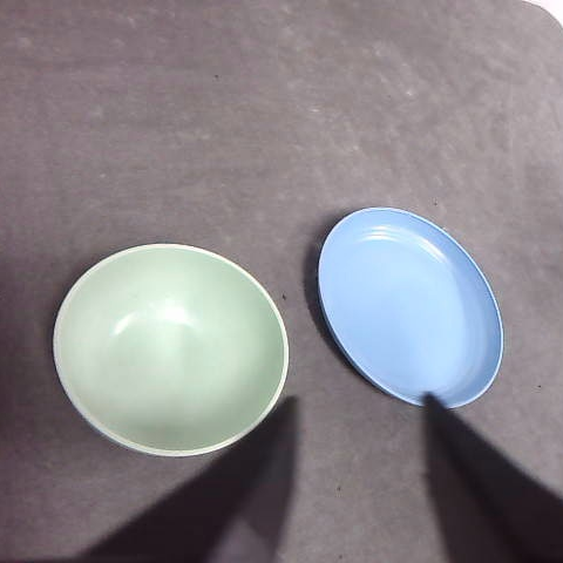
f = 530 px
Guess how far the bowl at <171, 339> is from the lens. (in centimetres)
37.1 centimetres

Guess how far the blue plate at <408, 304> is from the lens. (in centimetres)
50.1 centimetres

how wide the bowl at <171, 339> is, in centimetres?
13.7 centimetres

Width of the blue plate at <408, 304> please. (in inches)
7.7 inches

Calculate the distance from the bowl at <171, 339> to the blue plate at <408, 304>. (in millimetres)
220 millimetres

